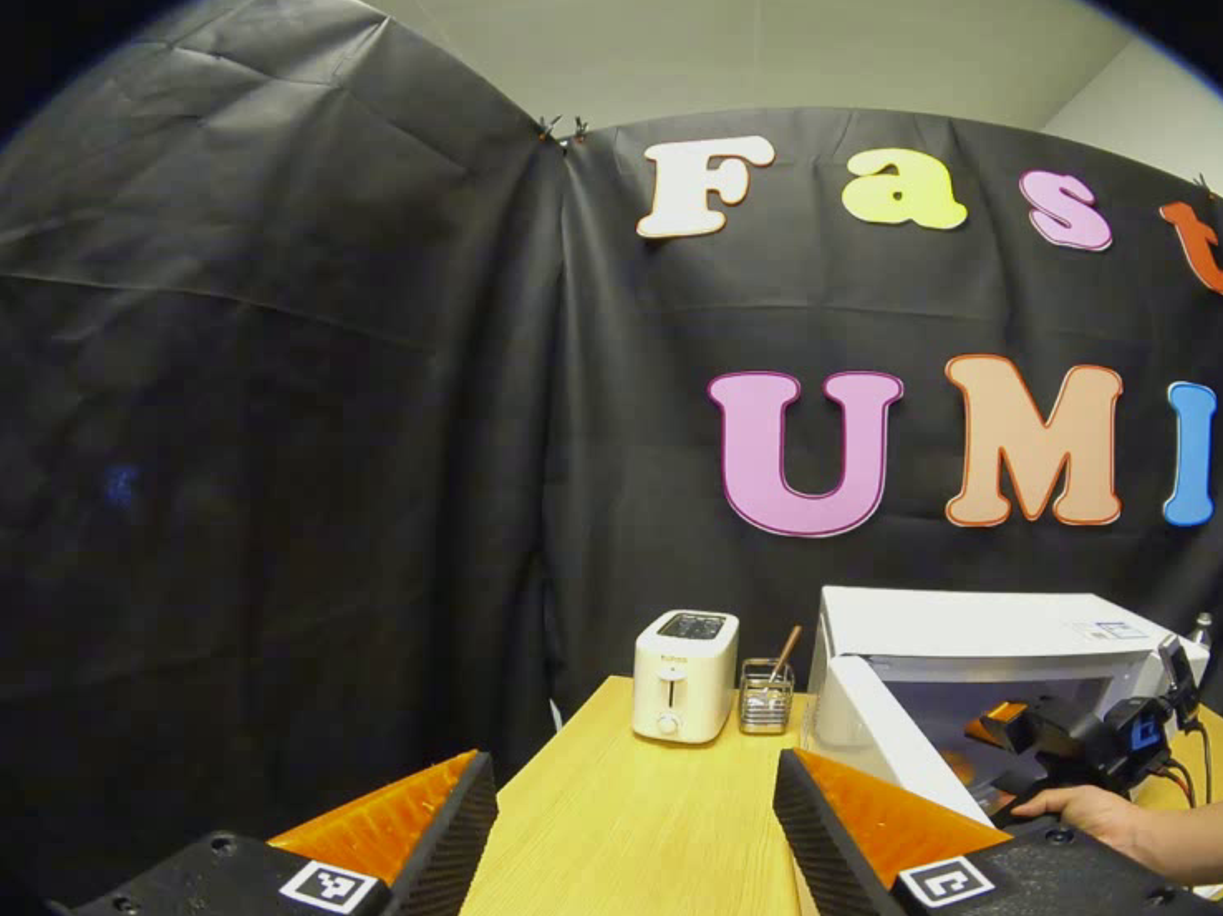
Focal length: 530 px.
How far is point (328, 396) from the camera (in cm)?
49.3
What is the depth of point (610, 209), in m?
0.86
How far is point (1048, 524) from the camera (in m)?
0.64
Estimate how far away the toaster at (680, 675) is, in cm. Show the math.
True size: about 12.7 cm
Endpoints: (633, 672), (734, 679)
Size in pixels = sqrt((734 - 633)^2 + (679 - 672)^2) = 101 px
Distance from the camera = focal length * true size / size in pixels = 530 * 12.7 / 101 = 66.6 cm
